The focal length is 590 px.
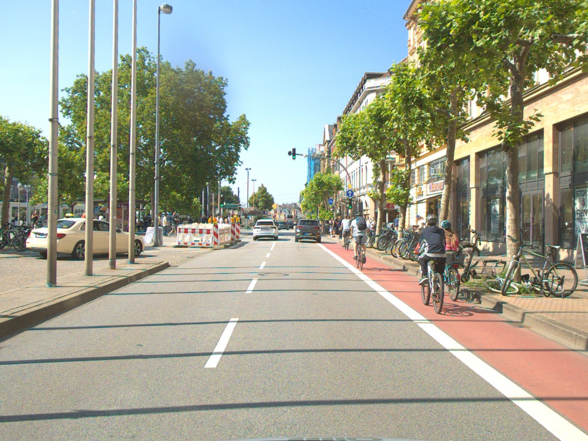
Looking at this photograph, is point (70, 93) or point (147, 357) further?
point (70, 93)

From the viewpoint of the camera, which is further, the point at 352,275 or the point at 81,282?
the point at 352,275

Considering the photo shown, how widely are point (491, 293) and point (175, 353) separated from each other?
7313 mm

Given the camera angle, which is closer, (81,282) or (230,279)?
(81,282)

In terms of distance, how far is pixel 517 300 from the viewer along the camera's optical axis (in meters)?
10.8

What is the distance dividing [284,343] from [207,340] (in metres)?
1.00

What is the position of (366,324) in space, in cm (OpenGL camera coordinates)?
(107, -146, -875)

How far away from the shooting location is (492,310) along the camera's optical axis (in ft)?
34.6

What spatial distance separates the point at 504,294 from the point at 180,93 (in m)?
48.9

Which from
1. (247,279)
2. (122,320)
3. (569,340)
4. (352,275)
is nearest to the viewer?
(569,340)

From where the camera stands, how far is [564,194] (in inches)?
812

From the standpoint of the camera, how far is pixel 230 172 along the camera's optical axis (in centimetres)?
6127

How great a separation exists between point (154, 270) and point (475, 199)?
58.6 feet

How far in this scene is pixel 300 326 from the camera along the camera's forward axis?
835cm

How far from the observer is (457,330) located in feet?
27.6

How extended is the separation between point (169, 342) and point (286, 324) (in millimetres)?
1842

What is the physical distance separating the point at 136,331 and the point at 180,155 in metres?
49.9

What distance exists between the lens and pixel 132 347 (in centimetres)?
715

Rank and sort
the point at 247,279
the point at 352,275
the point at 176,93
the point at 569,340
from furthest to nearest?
the point at 176,93, the point at 352,275, the point at 247,279, the point at 569,340

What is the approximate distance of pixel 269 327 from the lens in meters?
8.39

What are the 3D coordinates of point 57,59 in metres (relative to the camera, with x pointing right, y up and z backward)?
(-4.76, 3.09, -12.02)

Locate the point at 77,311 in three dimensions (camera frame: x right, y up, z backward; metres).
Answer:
(-3.57, -1.44, -9.85)

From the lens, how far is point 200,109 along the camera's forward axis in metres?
61.8
